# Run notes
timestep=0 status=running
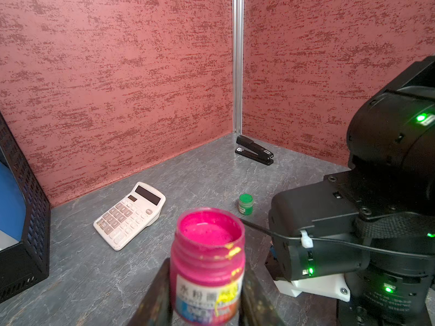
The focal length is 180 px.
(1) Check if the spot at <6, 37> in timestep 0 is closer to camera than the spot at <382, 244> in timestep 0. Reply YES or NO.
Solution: NO
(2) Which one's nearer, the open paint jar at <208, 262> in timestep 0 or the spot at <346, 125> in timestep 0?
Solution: The open paint jar at <208, 262> in timestep 0
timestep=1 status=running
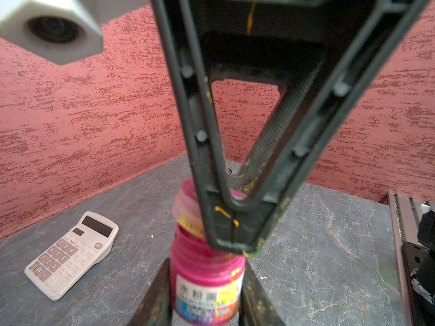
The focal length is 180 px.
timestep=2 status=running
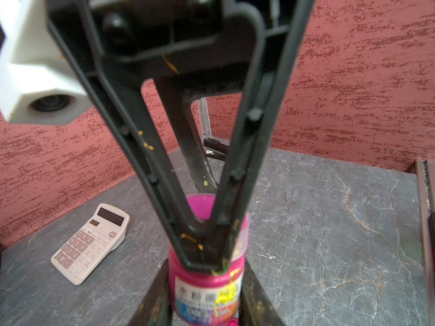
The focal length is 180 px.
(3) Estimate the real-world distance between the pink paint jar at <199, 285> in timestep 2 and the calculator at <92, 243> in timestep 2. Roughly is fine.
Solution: ~42 centimetres
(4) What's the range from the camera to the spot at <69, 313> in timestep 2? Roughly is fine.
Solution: ~28 centimetres
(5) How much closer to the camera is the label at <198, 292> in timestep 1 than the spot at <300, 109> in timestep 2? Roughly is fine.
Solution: 57 centimetres
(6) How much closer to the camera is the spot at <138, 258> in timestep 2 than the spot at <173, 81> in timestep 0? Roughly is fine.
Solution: 28 centimetres
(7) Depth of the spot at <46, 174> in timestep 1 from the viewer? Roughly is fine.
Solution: ~47 centimetres
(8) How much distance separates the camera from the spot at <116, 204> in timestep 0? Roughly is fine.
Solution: ~45 centimetres
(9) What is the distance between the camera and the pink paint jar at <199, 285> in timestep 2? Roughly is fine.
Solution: ~6 centimetres
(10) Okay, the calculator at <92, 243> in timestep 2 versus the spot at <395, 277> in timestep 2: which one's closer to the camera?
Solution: The spot at <395, 277> in timestep 2
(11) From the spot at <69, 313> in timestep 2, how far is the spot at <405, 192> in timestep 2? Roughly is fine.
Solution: ~69 centimetres
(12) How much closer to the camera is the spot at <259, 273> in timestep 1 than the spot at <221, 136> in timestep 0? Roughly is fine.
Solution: 55 centimetres
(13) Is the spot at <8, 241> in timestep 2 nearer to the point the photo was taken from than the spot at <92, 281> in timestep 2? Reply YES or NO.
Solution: NO
